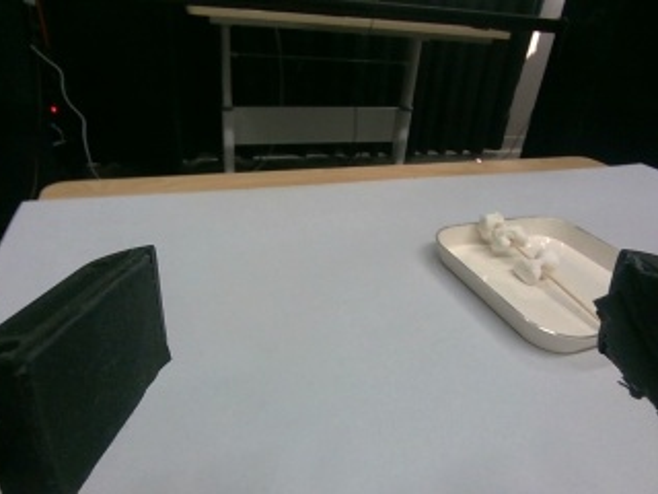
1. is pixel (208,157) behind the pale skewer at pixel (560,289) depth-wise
yes
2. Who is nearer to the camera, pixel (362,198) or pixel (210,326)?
pixel (210,326)
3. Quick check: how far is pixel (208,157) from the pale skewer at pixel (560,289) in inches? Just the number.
68.1
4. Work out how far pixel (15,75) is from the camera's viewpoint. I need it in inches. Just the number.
45.9
